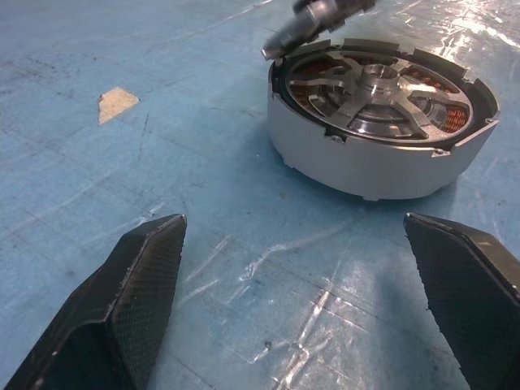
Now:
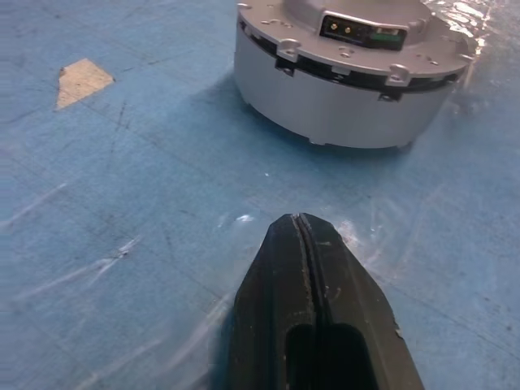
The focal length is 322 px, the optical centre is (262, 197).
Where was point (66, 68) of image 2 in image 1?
[103, 95]
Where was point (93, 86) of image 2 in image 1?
[123, 106]
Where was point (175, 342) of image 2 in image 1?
[189, 264]
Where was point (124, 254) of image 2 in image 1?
[153, 214]
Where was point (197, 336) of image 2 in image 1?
[205, 260]
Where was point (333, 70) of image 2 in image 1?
moved
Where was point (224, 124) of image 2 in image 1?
[225, 123]
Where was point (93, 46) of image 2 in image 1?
[122, 77]
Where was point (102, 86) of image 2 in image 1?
[131, 105]
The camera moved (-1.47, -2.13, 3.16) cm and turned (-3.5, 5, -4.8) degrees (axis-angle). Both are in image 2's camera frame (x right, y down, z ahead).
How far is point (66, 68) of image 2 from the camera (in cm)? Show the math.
Match in image 1: (103, 95)
Lens distortion: small
With the camera's turn undone = (103, 95) rotated by (3.5, -5, 4.8) degrees = (73, 52)
Disparity in y = 52 - 68 = -16 px
Pixels from centre = 52 - 197 = -145 px
Depth = (focal length * move down - pixels from centre * move ahead) / disparity = (322 * (-2.13) - (-145) * 3.16) / (-16) = (-685.86 - (-458.2)) / (-16) = -227.66 / (-16) = 14.2 cm
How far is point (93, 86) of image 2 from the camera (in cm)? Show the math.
Match in image 1: (123, 106)
Lens distortion: small
With the camera's turn undone = (123, 106) rotated by (3.5, -5, 4.8) degrees = (95, 67)
Disparity in y = 67 - 86 = -19 px
Pixels from centre = 67 - 197 = -130 px
Depth = (focal length * move down - pixels from centre * move ahead) / disparity = (322 * (-2.13) - (-130) * 3.16) / (-19) = (-685.86 - (-410.8)) / (-19) = -275.06 / (-19) = 14.5 cm
